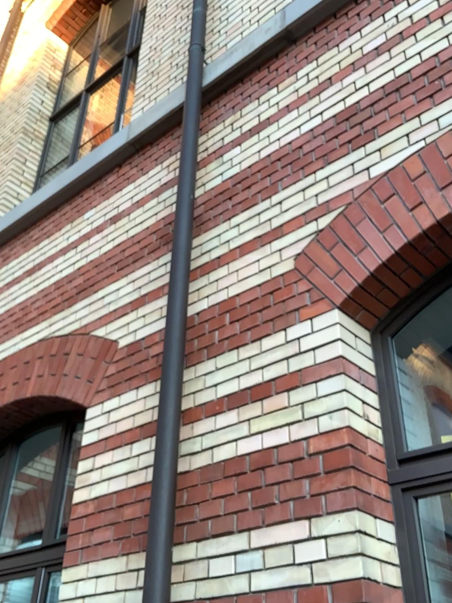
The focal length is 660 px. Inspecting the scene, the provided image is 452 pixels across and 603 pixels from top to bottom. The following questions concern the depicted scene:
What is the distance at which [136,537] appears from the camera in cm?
276

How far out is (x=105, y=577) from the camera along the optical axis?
277cm

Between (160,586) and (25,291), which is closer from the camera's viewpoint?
(160,586)

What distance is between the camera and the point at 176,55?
4.77 metres

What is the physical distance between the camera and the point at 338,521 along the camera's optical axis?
2191mm

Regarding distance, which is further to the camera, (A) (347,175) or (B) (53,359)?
(B) (53,359)

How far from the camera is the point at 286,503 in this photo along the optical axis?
7.67ft

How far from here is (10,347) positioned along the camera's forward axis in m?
4.37

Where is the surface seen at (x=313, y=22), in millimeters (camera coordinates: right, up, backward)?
(485, 1541, -3589)

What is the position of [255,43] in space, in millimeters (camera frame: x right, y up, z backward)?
(169, 1475, -3723)

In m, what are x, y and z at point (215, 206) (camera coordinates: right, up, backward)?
(-0.05, 0.49, -3.38)

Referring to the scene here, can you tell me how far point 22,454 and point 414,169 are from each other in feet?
11.3

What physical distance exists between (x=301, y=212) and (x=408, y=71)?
2.55 ft

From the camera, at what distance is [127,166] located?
14.2ft

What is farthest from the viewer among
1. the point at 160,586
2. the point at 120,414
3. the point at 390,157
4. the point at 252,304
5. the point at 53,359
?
the point at 53,359

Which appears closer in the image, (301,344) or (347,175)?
(301,344)

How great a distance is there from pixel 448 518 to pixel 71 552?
166 centimetres

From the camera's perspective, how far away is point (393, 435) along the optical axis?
2.43m

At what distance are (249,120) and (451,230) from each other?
1.50m

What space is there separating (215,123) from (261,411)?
186 centimetres

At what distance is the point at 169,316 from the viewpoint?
3183 mm

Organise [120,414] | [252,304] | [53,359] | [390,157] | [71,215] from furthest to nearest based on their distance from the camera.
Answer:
1. [71,215]
2. [53,359]
3. [120,414]
4. [252,304]
5. [390,157]

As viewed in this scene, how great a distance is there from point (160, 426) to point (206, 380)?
11.9 inches
